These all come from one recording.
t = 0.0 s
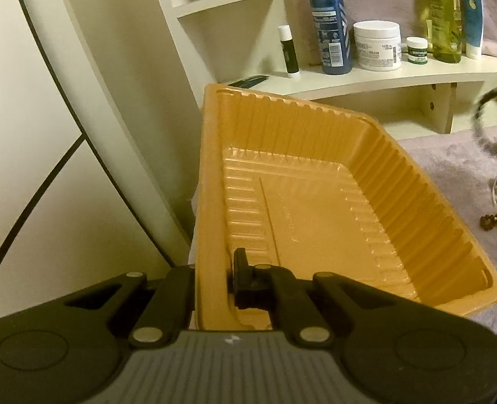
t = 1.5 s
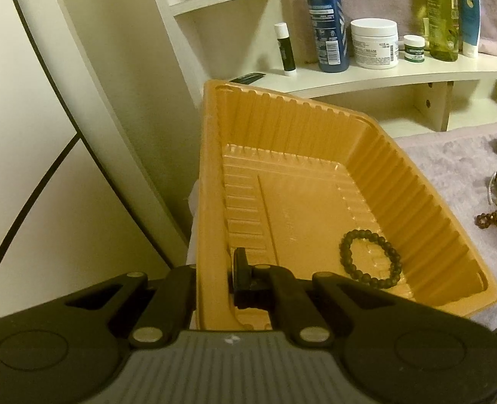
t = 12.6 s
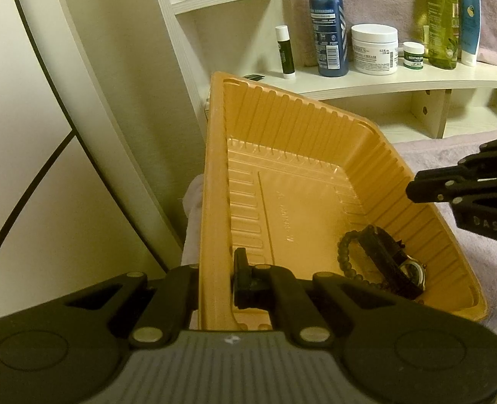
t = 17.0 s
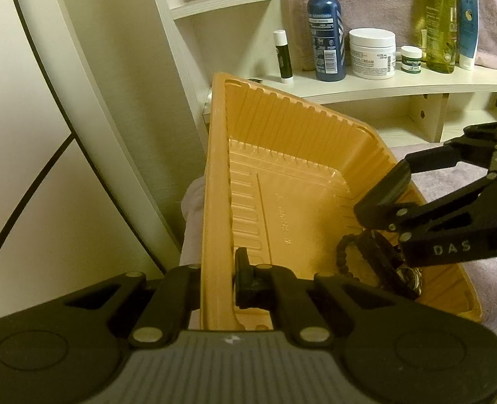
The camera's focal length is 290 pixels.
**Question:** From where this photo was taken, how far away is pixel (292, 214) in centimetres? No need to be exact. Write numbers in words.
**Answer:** twenty-four centimetres

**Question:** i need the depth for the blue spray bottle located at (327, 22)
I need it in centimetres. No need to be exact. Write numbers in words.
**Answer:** twenty-seven centimetres

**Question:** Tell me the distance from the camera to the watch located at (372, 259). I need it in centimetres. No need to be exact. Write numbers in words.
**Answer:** twenty-two centimetres

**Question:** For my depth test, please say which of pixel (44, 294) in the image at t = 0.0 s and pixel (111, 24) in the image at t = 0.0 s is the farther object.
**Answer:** pixel (111, 24) in the image at t = 0.0 s

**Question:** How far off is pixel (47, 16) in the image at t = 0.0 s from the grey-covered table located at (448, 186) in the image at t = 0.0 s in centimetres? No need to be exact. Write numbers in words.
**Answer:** fifty-six centimetres

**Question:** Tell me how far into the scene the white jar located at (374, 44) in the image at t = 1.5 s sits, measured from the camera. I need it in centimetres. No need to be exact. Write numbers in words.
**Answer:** twenty-eight centimetres

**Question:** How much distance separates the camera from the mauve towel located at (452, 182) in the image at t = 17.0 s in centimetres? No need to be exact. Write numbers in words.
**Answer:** twenty-nine centimetres

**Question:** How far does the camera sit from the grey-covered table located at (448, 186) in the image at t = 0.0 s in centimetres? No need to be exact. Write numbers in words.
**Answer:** twenty-seven centimetres

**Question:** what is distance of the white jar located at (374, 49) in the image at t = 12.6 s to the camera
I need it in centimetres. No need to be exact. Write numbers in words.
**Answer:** twenty-eight centimetres

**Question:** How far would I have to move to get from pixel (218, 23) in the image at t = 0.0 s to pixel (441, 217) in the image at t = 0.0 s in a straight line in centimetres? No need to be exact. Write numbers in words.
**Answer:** thirty-four centimetres

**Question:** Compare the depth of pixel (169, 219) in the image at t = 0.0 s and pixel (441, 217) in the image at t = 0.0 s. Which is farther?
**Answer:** pixel (169, 219) in the image at t = 0.0 s

